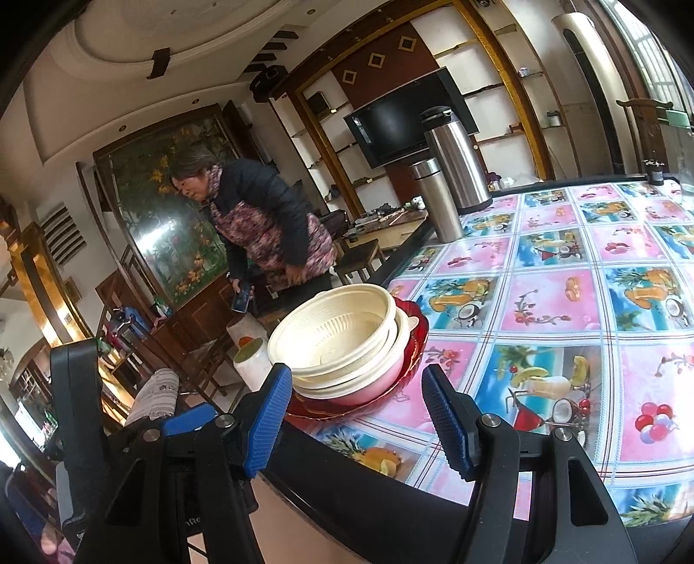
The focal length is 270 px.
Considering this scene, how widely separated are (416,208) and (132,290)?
3.023 meters

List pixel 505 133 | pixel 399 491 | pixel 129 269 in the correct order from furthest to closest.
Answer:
pixel 129 269 > pixel 505 133 > pixel 399 491

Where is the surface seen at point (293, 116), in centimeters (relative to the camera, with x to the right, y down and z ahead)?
(-72.5, -218.4, 261.4)

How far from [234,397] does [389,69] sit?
123.28 inches

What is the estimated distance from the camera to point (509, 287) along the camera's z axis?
326mm

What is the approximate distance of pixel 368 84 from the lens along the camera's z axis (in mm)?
2048

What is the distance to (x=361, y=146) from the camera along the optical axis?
246.4 centimetres

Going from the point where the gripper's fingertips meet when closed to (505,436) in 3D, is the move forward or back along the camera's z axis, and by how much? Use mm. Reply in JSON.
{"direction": "back", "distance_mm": 66}

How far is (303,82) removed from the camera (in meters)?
2.241

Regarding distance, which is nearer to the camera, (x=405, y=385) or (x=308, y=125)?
(x=405, y=385)

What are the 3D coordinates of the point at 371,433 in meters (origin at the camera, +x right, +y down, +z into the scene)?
(0.017, 0.133, 0.238)

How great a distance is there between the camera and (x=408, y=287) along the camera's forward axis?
0.454 metres

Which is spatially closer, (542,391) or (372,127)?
(542,391)

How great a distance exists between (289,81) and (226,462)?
3.474 meters

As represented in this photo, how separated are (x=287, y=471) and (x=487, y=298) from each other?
1.062ft

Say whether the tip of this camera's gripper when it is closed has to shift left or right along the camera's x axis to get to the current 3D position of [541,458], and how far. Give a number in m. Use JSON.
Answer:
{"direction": "right", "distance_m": 0.058}

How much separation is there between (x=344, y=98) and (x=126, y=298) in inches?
121.35

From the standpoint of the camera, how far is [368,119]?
2.232 m

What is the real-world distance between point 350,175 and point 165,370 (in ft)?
8.955

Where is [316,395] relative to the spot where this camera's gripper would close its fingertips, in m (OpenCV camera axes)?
(-0.035, 0.052, 0.100)

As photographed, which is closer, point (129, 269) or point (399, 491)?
point (399, 491)

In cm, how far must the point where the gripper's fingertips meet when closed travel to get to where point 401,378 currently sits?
11.8

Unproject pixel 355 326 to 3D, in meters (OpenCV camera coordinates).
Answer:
(0.002, 0.033, 0.315)

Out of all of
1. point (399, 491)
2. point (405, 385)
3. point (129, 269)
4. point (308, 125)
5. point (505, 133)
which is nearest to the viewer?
point (399, 491)

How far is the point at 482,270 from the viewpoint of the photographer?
1.292 ft

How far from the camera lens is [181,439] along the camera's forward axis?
6.6 cm

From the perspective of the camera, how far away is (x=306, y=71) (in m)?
2.123
